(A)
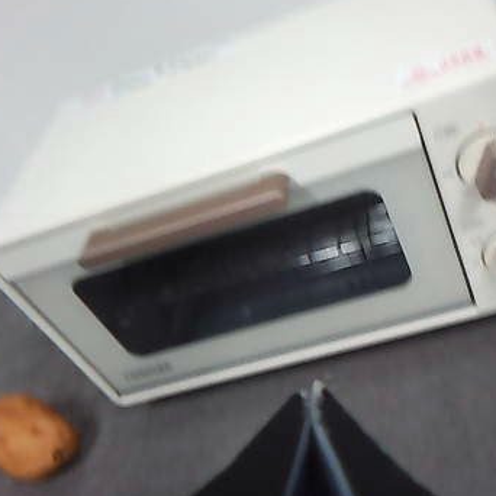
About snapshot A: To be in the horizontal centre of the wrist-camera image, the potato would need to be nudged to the right.
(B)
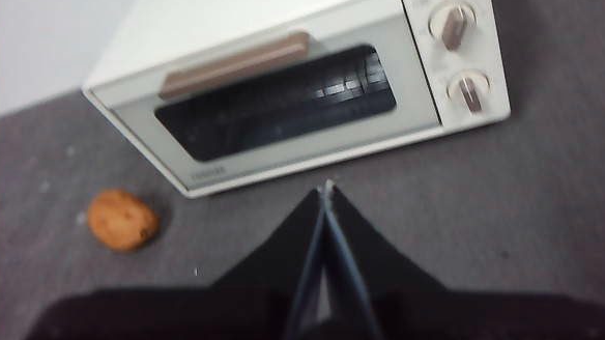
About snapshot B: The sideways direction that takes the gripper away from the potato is right.
